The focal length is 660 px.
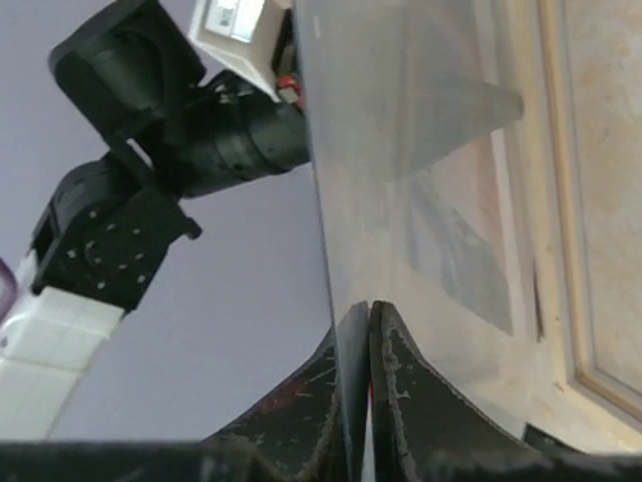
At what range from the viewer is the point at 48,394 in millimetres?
405

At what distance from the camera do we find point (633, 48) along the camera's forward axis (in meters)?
0.29

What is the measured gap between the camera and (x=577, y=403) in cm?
40.9

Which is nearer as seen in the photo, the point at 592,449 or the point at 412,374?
the point at 412,374

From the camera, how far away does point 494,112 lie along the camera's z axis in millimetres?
366

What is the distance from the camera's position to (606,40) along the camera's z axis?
30.4 centimetres

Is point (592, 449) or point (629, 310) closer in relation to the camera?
point (629, 310)

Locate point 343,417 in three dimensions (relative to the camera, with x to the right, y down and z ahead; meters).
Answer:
(0.003, 0.023, 0.087)

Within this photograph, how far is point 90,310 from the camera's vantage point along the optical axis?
0.39 meters

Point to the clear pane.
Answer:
[397,81]

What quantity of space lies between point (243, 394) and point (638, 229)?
651mm

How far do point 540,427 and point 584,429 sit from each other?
0.06m

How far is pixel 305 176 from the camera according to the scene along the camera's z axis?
862mm

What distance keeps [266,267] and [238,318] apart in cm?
7.4

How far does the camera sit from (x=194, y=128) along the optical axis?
373 millimetres

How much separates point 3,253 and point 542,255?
24.49 inches

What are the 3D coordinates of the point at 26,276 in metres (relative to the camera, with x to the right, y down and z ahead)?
(-0.163, 0.020, 0.387)

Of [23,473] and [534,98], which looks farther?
[534,98]
